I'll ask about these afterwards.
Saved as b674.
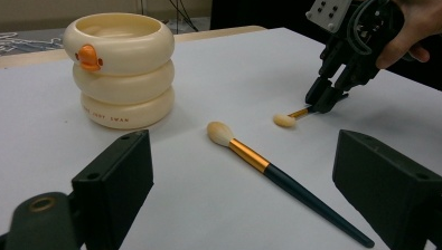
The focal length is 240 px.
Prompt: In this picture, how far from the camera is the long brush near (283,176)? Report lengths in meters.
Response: 0.22

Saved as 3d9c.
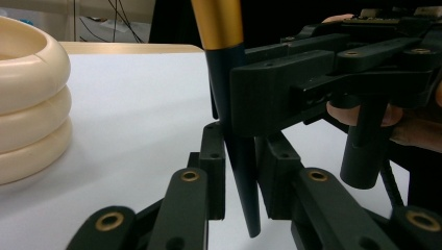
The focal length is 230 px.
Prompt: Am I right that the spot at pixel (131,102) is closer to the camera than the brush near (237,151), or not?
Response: no

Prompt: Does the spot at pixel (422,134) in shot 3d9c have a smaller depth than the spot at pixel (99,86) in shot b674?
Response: yes

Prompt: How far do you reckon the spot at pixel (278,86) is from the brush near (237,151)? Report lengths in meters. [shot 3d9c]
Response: 0.03

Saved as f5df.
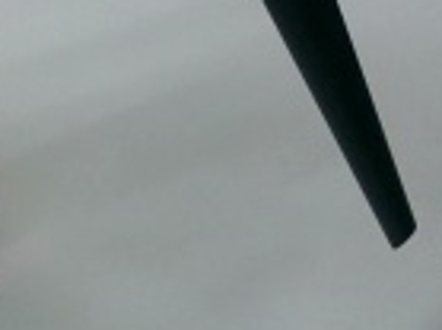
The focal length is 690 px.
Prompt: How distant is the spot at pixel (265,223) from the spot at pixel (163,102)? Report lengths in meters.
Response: 0.08

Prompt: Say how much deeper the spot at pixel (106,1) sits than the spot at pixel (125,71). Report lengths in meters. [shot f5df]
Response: 0.05

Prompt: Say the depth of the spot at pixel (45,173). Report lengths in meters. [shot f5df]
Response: 0.27

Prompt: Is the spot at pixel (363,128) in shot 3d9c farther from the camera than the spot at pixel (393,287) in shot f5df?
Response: no

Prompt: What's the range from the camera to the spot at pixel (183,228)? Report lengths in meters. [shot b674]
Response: 0.19

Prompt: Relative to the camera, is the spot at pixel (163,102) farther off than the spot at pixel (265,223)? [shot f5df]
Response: yes

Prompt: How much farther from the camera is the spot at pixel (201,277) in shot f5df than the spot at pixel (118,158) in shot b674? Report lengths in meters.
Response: 0.17

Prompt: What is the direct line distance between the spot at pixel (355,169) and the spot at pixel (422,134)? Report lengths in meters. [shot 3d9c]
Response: 0.04

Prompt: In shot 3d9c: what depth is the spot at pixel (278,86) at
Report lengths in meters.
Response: 0.07

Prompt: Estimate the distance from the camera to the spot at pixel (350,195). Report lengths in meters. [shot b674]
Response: 0.09

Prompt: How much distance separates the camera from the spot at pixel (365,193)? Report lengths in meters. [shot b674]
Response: 0.08

